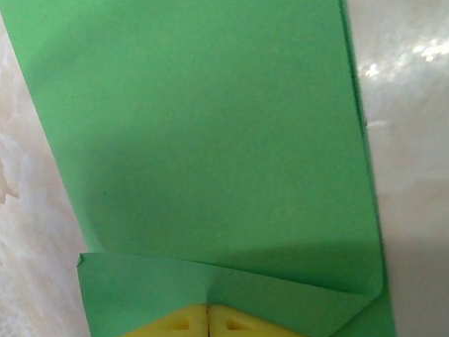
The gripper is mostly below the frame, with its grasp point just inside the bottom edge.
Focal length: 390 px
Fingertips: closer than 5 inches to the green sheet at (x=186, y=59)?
Yes.
